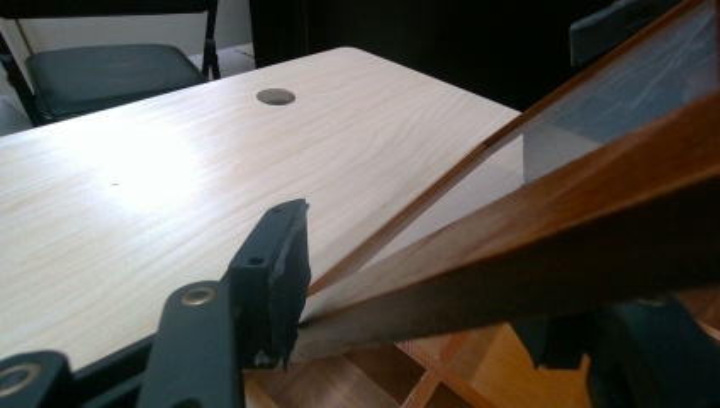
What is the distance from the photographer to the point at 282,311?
0.259 feet

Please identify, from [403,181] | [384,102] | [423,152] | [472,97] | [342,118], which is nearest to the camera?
[403,181]

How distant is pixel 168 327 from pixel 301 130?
0.378 metres

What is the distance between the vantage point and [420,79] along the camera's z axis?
0.588 meters

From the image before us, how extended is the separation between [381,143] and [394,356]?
0.259 m

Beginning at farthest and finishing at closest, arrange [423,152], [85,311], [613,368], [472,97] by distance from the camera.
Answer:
[472,97], [423,152], [85,311], [613,368]

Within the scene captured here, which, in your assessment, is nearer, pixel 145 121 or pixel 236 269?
pixel 236 269

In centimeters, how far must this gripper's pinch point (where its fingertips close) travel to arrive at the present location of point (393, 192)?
24.2

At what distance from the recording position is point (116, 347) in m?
0.212

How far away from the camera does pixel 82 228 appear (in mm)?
275

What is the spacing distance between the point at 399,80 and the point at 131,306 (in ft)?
1.545

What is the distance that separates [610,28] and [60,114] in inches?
40.88

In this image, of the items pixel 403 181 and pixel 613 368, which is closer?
pixel 613 368

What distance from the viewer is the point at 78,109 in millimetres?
851

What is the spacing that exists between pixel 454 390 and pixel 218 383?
14.5 centimetres

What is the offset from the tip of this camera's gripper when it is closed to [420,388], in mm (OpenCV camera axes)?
(17, 75, 50)

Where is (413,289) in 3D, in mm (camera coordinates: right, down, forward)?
(9, 15, 63)

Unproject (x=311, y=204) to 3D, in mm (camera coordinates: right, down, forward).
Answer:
(-43, 0, 326)

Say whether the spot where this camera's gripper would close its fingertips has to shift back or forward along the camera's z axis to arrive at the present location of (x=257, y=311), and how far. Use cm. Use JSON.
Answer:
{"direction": "back", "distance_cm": 4.0}

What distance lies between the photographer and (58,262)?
249 mm

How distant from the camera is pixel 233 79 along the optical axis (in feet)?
1.652

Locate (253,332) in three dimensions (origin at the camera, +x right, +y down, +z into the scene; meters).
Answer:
(-0.022, 0.026, 0.075)

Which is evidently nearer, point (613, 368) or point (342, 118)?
point (613, 368)

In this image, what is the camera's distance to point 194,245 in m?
0.275

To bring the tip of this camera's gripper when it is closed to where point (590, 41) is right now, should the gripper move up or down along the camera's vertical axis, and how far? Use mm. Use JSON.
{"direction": "up", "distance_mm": 109}

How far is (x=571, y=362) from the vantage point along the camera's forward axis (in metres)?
0.073

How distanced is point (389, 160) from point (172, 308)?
34.3 cm
